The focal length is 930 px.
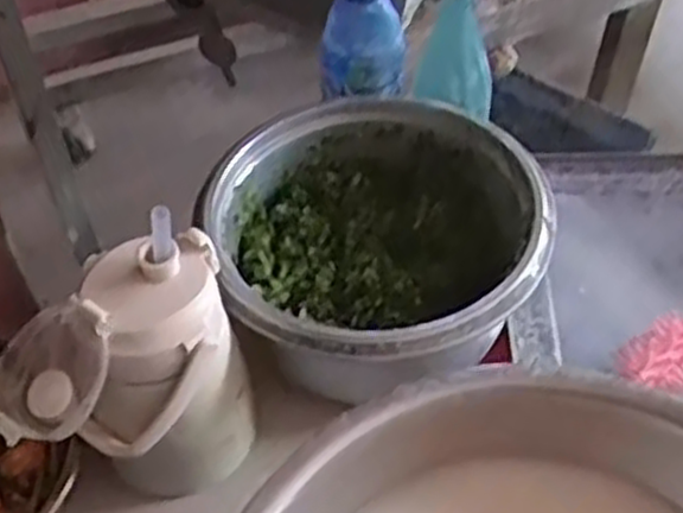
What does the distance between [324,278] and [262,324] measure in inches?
4.43

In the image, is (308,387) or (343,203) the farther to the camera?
(343,203)

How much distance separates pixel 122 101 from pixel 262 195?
1.625m

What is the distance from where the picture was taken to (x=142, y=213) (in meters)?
2.407

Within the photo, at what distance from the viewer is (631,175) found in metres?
0.875

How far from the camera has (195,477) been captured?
63.8cm

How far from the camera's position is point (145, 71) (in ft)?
7.299

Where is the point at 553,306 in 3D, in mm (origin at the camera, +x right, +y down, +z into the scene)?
(175, 42, 764)

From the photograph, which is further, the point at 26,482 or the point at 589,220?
the point at 589,220

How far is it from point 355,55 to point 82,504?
1.330ft

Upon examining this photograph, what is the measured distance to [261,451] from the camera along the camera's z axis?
67.3 centimetres

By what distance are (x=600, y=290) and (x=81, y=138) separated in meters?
1.468

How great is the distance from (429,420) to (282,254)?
20.6cm

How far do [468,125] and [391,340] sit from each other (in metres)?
0.224

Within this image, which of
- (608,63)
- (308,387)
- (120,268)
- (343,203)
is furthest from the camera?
(608,63)

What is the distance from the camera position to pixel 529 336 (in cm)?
74.1

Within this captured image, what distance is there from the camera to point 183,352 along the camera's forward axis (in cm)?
55.9

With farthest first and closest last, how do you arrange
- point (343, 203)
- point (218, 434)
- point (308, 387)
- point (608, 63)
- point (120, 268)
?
point (608, 63) > point (343, 203) > point (308, 387) > point (218, 434) > point (120, 268)

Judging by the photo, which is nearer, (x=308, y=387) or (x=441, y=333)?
(x=441, y=333)

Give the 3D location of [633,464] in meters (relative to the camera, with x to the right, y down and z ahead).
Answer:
(0.187, 0.133, 0.590)

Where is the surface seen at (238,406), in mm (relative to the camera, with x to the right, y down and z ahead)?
(-70, 103, 641)

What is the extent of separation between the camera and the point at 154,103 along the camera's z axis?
2262 mm

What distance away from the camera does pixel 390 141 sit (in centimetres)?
77.0
